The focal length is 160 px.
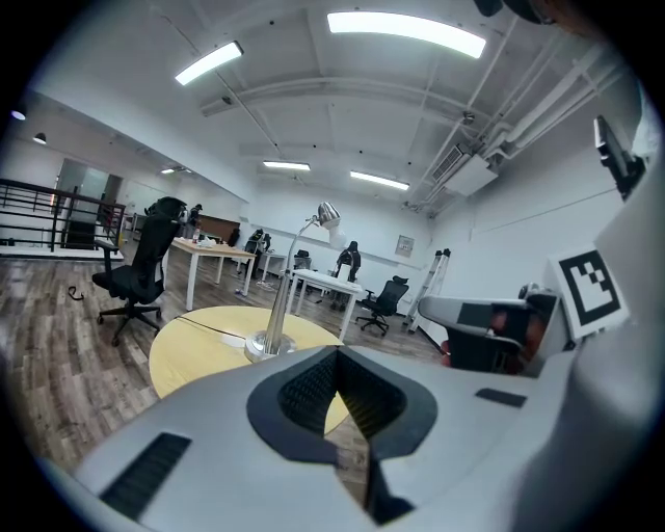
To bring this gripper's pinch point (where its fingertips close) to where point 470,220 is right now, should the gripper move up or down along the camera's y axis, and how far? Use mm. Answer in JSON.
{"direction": "up", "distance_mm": 929}

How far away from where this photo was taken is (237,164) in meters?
3.658

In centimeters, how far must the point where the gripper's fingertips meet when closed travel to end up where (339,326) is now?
257.1

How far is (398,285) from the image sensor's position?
2.946 metres

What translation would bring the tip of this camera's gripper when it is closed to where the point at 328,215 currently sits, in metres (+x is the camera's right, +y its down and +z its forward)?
(-0.023, -0.190, 0.299)

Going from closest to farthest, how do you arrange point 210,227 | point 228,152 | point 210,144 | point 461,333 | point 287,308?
point 461,333
point 287,308
point 210,144
point 228,152
point 210,227

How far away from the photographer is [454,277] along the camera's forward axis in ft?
8.452

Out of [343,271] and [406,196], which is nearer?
[343,271]

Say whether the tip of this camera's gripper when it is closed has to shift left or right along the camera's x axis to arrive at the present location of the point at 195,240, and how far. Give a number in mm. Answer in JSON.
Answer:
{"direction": "left", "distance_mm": 1616}

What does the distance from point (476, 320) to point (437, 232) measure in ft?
14.688

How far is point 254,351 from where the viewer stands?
0.358m

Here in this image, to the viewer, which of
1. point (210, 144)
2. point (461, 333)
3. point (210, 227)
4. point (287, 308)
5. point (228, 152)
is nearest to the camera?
point (461, 333)

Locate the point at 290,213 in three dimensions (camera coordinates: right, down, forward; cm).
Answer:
(-136.1, -163.1, 460.9)

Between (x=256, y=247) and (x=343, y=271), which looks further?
(x=256, y=247)

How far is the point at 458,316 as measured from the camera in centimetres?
11.8

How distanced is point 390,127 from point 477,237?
2.425 meters

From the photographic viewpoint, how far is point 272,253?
13.524 feet

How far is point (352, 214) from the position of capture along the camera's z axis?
4.331 meters

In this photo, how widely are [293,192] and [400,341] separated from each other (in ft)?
16.030

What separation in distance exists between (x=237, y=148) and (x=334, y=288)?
476.9 cm

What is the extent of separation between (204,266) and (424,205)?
19.234 ft

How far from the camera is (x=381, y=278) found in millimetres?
4168

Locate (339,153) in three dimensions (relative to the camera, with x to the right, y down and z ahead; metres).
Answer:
(0.105, -2.575, 3.121)

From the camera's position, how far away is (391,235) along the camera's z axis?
4.158 meters

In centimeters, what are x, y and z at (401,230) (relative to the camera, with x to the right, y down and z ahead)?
(186.0, -100.9, 411.7)

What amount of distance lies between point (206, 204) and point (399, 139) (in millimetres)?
6949

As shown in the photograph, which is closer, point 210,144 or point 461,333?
point 461,333
